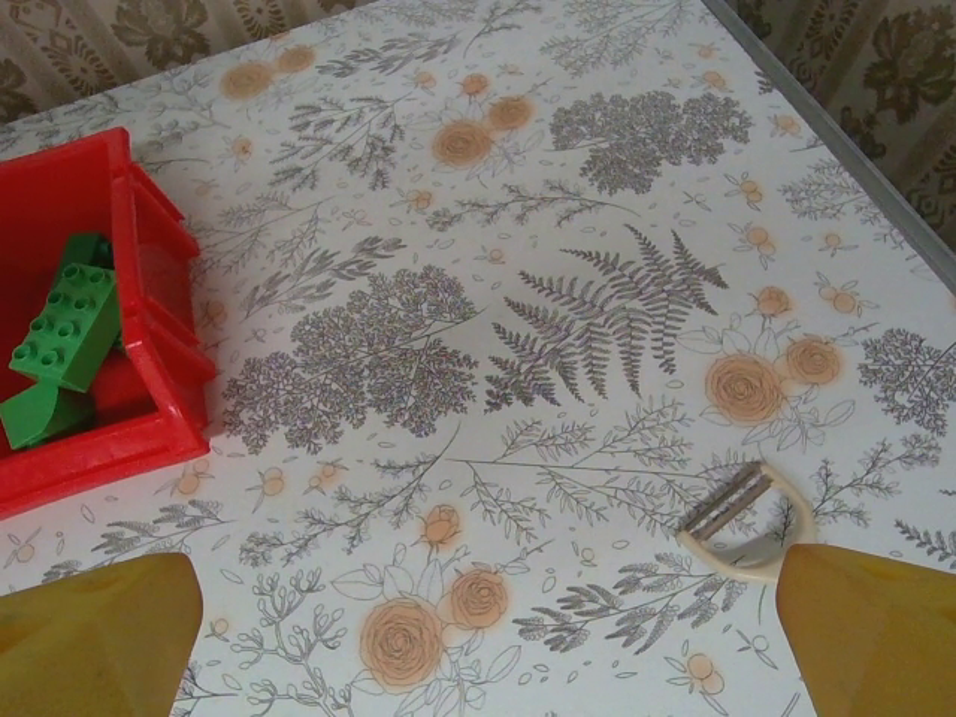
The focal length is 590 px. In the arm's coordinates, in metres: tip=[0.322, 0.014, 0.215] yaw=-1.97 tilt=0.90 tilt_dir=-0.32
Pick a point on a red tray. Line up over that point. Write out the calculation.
Red tray: pixel (84, 185)
Spot straight below the gripper: (530, 622)
Error right in the image ≈ -0.240 m
Error up in the image ≈ 0.229 m
Image right, in the arm's axes = (cos(yaw), sin(yaw)) = (cos(-1.97), sin(-1.97)) = (-0.389, -0.921)
Image up, in the arm's axes = (-sin(yaw), cos(yaw)) = (0.921, -0.389)
Move = error right × image right + error up × image up = -0.240 × (-0.389, -0.921) + 0.229 × (0.921, -0.389) = (0.304, 0.132) m
Target = tip + move = (0.322, 0.014) + (0.304, 0.132) = (0.626, 0.146) m
Length of the move = √(0.304² + 0.132²) = 0.331 m
Already lined up (within 0.02 m)? 0.331 ≥ 0.02, so no
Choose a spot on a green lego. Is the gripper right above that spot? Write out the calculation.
Green lego: pixel (70, 336)
Spot straight below the gripper: (530, 622)
Error right in the image ≈ -0.221 m
Error up in the image ≈ 0.133 m
Image right, in the arm's axes = (cos(yaw), sin(yaw)) = (cos(-1.97), sin(-1.97)) = (-0.389, -0.921)
Image up, in the arm's axes = (-sin(yaw), cos(yaw)) = (0.921, -0.389)
Move = error right × image right + error up × image up = -0.221 × (-0.389, -0.921) + 0.133 × (0.921, -0.389) = (0.208, 0.152) m
Target = tip + move = (0.322, 0.014) + (0.208, 0.152) = (0.530, 0.166) m
Length of the move = √(0.208² + 0.152²) = 0.258 m
Lined up (within 0.02 m)? 0.258 ≥ 0.02, so no
